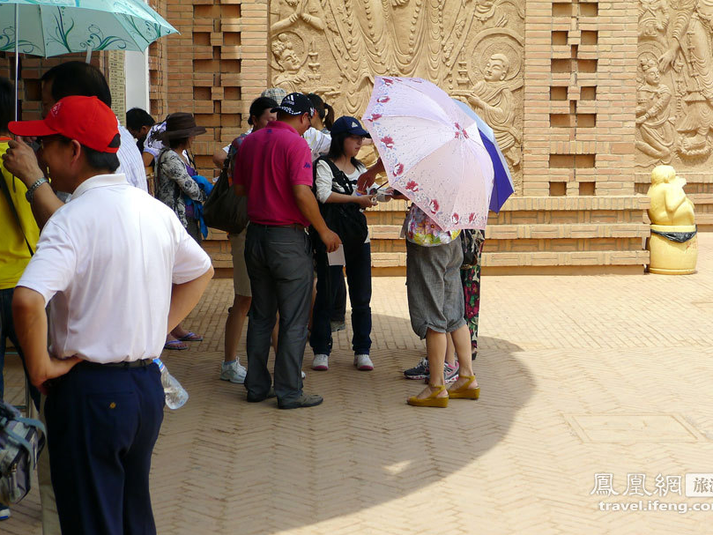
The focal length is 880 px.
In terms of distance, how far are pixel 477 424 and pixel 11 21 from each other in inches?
159

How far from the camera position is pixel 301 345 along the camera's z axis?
244 inches

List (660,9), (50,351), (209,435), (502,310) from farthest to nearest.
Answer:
1. (660,9)
2. (502,310)
3. (209,435)
4. (50,351)

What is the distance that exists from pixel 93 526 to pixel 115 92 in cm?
685

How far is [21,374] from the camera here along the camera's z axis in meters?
7.10

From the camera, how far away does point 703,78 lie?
15.9 metres

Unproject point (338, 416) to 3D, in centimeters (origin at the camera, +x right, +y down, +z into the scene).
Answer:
(-12, 103, 611)

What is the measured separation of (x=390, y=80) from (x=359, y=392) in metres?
2.32

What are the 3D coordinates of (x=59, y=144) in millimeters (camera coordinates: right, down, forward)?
(-1000, -416, 2963)

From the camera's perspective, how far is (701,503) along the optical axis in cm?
465

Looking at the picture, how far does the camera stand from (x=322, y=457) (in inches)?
209

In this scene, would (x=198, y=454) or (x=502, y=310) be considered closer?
(x=198, y=454)

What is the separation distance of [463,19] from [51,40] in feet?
24.7

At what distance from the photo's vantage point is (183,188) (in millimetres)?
7642

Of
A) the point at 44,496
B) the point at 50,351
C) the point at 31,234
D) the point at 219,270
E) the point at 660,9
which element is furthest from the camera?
the point at 660,9

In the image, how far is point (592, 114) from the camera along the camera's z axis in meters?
12.1

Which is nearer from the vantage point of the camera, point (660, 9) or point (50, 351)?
point (50, 351)

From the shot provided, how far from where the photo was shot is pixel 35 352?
2.70 meters

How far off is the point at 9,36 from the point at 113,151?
3.32 m

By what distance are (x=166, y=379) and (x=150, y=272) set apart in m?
0.71

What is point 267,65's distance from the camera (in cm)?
1199

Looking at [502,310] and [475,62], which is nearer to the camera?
[502,310]

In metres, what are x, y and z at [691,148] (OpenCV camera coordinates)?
(6.03, -2.14, 16.03)
